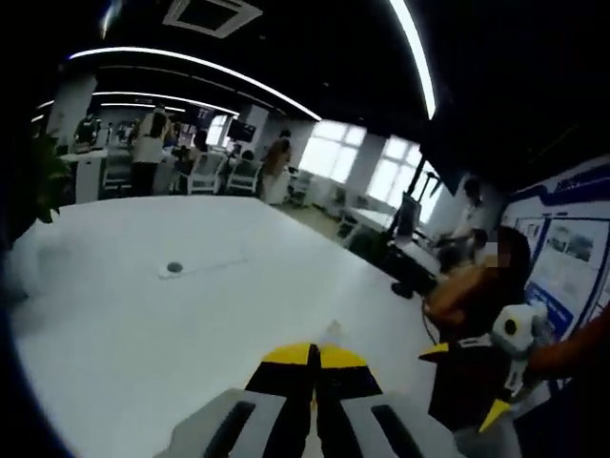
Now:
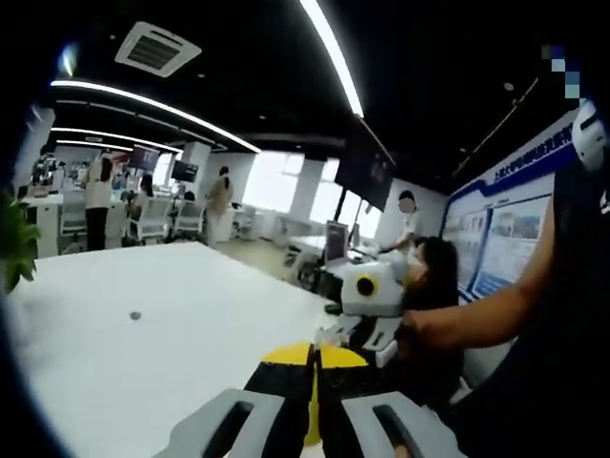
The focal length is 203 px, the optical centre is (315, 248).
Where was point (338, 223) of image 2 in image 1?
[413, 200]
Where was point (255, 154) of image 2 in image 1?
[315, 122]
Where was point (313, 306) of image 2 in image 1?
[378, 283]
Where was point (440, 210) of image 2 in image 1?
[498, 206]
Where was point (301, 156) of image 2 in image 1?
[363, 129]
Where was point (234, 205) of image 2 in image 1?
[291, 169]
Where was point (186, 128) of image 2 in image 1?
[243, 90]
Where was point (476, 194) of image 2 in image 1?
[536, 199]
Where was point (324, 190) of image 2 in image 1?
[384, 166]
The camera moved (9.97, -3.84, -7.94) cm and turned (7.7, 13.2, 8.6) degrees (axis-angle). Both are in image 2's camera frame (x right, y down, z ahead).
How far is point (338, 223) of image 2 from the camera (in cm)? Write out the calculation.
In image 1: (413, 200)
Lens distortion: too large to triangulate
Depth by eye ≈ 112.0 cm
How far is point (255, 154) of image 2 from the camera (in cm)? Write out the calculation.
In image 1: (315, 122)
Lens distortion: too large to triangulate
Depth by eye ≈ 526.1 cm
